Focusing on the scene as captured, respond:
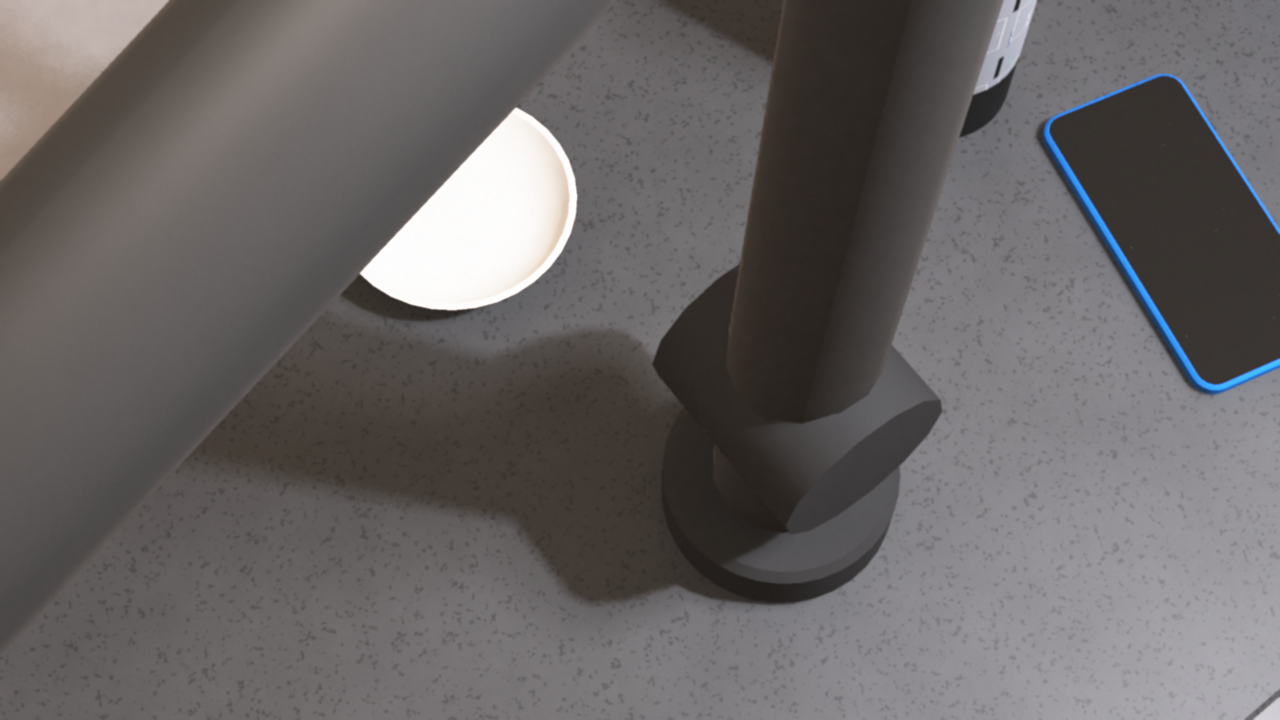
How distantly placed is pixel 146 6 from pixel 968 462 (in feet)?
4.570

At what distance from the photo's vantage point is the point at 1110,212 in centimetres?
101.4

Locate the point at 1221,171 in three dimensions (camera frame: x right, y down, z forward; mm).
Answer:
(282, -91, 1024)

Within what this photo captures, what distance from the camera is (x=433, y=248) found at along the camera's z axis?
100.9cm

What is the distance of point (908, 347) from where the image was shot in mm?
993

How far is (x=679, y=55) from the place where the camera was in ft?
3.475

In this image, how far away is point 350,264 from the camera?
0.401 metres

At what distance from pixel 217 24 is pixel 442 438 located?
599 millimetres

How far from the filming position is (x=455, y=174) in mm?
1026

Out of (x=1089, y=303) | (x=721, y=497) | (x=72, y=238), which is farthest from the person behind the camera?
(x=1089, y=303)

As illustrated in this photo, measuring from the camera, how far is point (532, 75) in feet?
1.320

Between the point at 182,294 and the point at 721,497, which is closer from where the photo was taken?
the point at 182,294

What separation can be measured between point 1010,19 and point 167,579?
454mm

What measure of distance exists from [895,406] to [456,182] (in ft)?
0.996

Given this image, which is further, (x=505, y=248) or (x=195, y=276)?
(x=505, y=248)

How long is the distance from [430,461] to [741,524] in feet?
0.493

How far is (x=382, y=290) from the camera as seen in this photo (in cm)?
97.9

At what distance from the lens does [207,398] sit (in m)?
0.398

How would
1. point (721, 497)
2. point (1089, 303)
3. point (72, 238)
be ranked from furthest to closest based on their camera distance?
point (1089, 303) > point (721, 497) > point (72, 238)

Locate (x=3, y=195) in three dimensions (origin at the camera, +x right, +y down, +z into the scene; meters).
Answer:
(-0.118, -0.030, 0.391)

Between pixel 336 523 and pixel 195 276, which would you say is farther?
pixel 336 523

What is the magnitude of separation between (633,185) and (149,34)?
2.109ft

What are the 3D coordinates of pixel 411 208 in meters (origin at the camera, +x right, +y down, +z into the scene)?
(-0.044, -0.029, 0.406)
